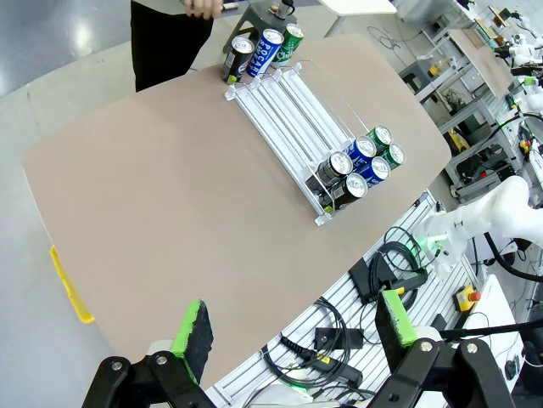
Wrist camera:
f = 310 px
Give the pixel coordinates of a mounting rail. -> column 357, row 314
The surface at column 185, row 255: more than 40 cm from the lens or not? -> Yep
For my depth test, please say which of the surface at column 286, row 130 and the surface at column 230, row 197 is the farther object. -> surface at column 286, row 130
